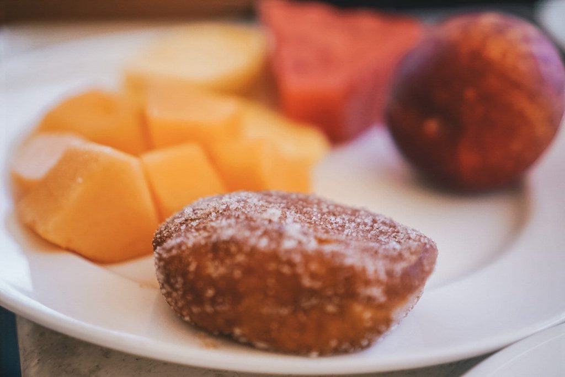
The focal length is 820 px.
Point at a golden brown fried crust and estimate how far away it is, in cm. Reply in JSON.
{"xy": [291, 271], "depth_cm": 20.3}
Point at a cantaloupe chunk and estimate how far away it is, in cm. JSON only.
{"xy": [93, 205], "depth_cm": 24.7}
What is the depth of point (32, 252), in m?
0.24
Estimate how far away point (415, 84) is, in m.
0.31
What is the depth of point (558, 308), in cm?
22.4
